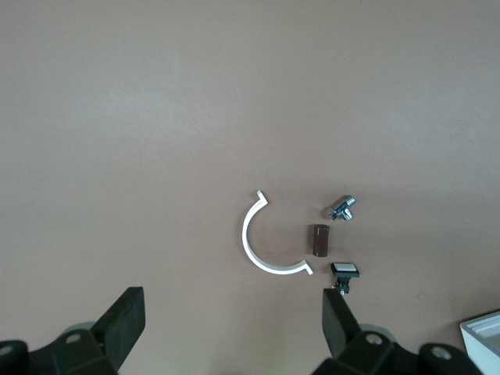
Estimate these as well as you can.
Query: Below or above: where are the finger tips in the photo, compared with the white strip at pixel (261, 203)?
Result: below
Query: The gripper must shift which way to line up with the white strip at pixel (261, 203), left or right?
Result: right
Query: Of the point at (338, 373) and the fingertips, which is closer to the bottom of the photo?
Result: the point at (338, 373)
